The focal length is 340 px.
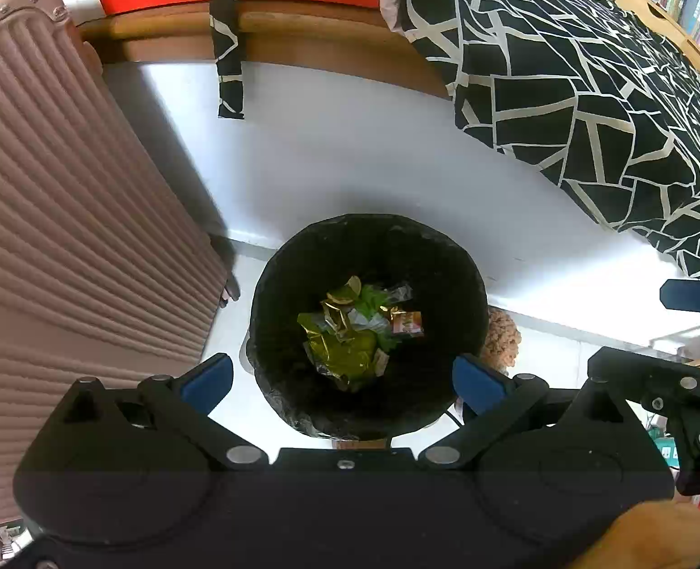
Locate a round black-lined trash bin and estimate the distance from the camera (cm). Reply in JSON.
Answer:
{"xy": [275, 352], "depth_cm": 42.3}

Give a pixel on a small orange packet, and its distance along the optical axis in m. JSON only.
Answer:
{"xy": [408, 323], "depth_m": 0.504}

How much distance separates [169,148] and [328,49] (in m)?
0.349

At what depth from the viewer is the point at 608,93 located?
0.657 feet

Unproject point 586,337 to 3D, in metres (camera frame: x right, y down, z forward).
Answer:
(0.673, 0.155, 0.788)

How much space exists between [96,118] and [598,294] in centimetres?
84.0

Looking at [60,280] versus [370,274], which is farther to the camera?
[370,274]

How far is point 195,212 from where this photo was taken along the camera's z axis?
0.675 metres

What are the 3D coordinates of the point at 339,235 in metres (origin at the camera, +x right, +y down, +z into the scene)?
(-0.014, -0.066, 0.455)

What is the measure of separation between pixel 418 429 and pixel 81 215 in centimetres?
42.6

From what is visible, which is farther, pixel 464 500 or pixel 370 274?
pixel 370 274

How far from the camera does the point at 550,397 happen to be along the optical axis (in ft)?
0.265

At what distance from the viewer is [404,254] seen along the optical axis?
498 mm

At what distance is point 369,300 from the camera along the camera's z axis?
0.540 metres

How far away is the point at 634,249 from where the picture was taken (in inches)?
15.48

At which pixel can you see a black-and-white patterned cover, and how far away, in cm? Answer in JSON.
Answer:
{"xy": [574, 102], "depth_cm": 20.0}

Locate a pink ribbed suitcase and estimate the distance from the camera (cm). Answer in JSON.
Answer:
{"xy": [75, 216], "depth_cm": 24.2}

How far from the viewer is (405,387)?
1.626 ft

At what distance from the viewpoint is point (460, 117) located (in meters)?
0.241

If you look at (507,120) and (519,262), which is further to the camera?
(519,262)

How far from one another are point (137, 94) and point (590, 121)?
518 millimetres
